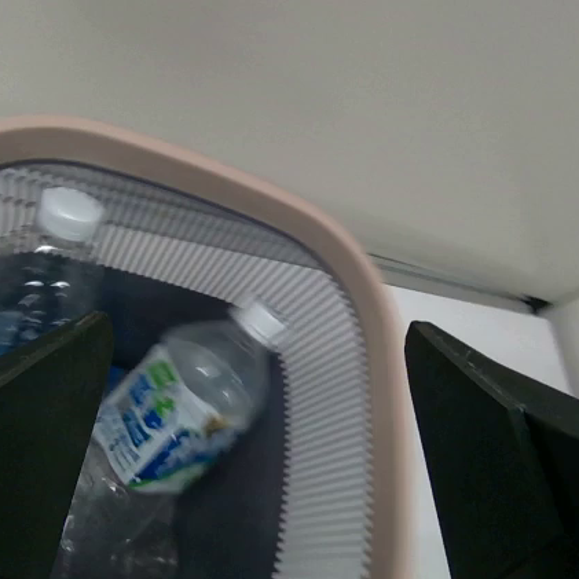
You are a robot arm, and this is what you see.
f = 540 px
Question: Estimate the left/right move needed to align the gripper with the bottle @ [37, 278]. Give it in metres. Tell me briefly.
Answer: About 0.136m left.

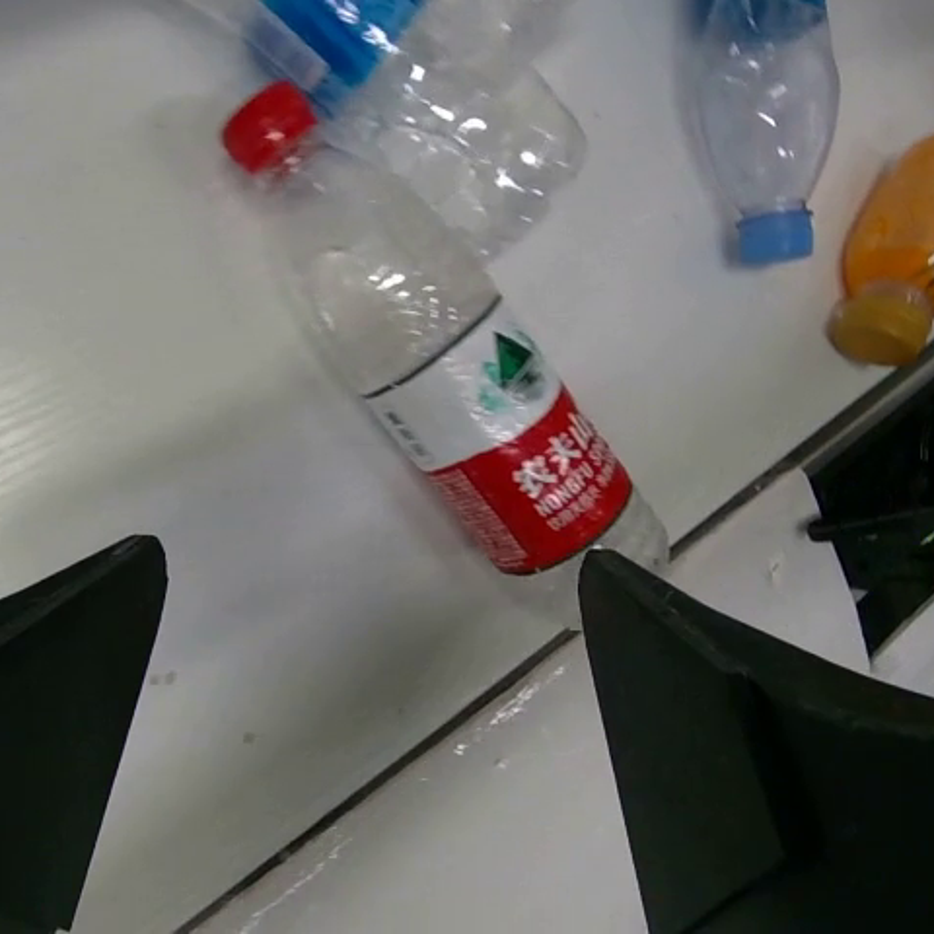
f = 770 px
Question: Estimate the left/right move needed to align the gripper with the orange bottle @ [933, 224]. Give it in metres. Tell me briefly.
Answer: About 0.267m right.

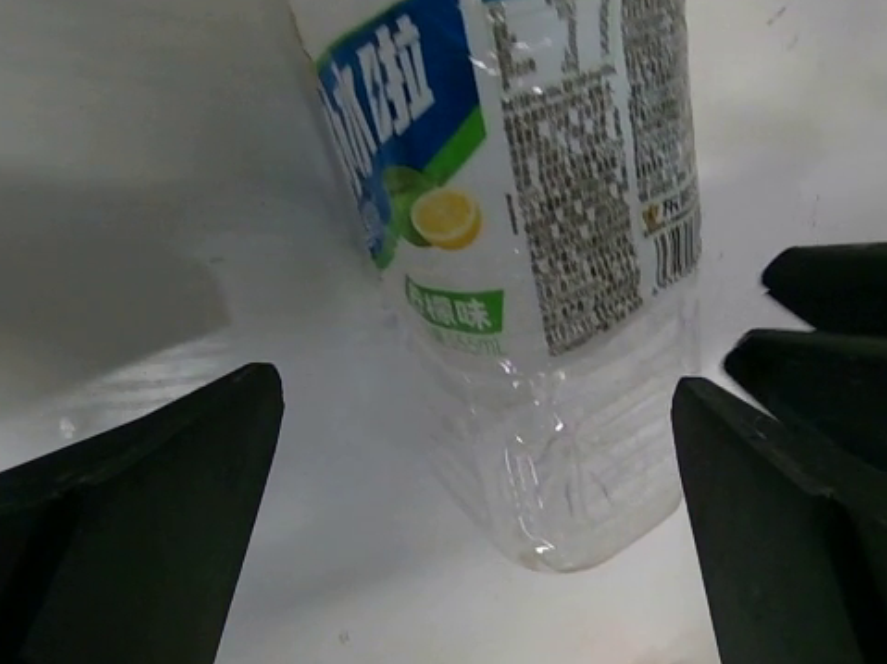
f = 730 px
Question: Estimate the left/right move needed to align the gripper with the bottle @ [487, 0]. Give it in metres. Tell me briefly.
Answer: About 0.004m right.

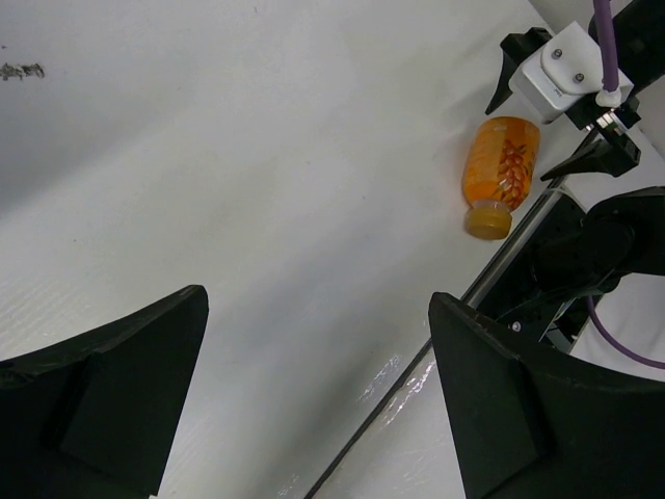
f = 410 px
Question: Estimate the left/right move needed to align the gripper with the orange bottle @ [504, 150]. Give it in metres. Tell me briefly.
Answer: About 0.169m right.

